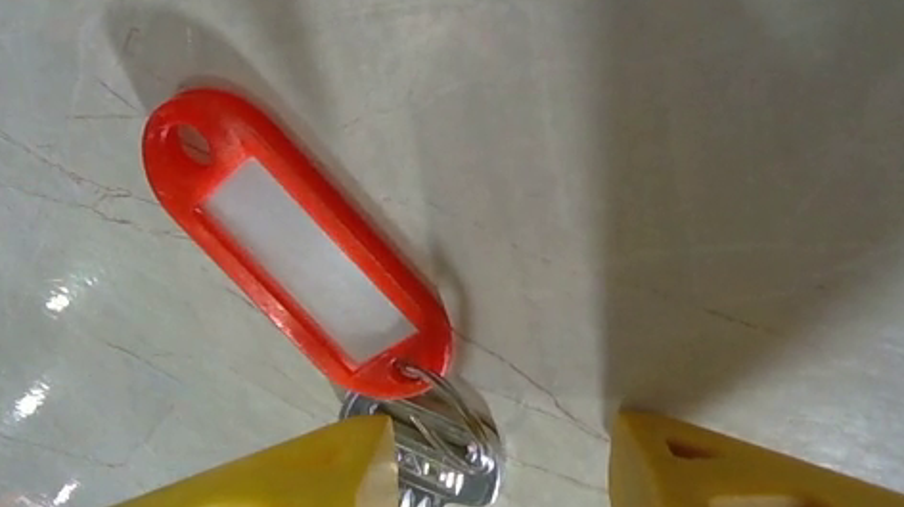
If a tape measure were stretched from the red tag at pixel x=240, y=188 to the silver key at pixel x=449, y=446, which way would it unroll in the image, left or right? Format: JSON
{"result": "right"}
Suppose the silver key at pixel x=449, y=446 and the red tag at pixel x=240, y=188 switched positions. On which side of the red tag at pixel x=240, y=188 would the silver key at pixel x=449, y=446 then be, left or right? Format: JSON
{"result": "left"}
